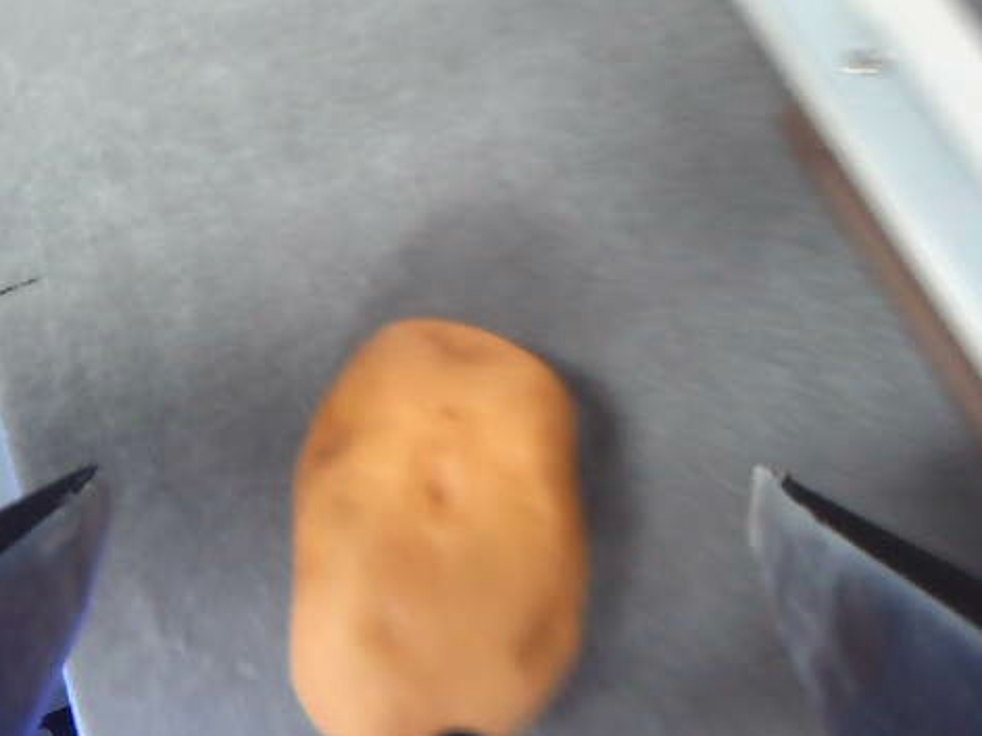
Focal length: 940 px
**Question:** How far should the jaws open to grab the potato?
**Answer:** My estimate is 5.9cm.

**Question:** depth of the potato
**Answer:** Approximately 17.8cm.

